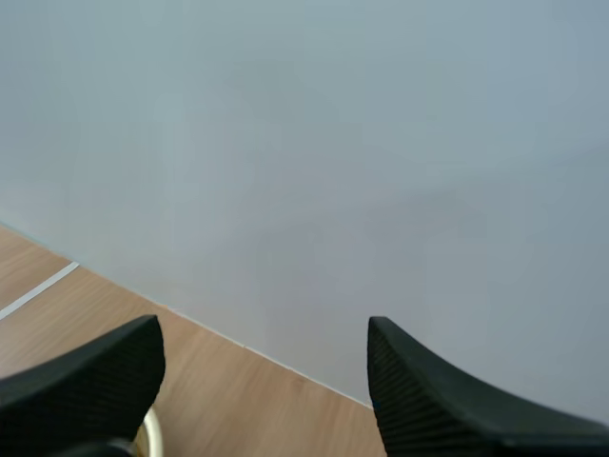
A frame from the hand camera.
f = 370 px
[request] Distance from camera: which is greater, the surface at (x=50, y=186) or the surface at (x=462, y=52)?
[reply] the surface at (x=50, y=186)
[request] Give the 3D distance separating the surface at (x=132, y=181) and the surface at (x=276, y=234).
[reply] 0.15m
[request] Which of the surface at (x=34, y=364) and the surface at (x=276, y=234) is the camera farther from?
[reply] the surface at (x=34, y=364)
